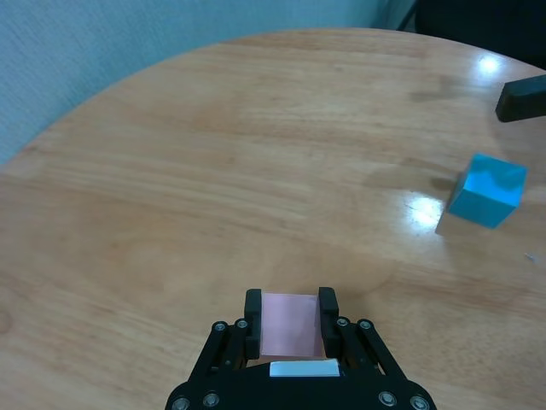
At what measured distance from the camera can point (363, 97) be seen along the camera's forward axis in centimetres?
28.3

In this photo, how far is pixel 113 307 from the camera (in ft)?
0.733

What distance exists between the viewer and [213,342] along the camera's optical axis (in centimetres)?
13.6

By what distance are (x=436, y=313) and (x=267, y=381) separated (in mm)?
133

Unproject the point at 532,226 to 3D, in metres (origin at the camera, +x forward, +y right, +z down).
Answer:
(0.213, 0.169, 0.012)

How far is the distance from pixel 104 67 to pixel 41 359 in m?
0.280

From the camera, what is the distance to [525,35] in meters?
0.735

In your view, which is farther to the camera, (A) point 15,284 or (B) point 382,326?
(A) point 15,284

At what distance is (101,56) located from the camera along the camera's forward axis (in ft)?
1.116

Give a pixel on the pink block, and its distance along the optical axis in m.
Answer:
(289,325), 0.160 m

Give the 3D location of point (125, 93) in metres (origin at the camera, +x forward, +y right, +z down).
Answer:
(0.326, -0.140, -0.113)

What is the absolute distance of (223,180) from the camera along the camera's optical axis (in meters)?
0.261

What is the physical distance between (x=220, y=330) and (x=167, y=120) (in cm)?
21.8

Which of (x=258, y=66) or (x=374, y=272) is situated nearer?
(x=374, y=272)

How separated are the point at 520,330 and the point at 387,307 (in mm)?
72

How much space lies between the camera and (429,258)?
212 mm

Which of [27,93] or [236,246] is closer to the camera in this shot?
[236,246]

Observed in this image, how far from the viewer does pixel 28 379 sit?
8.20 inches
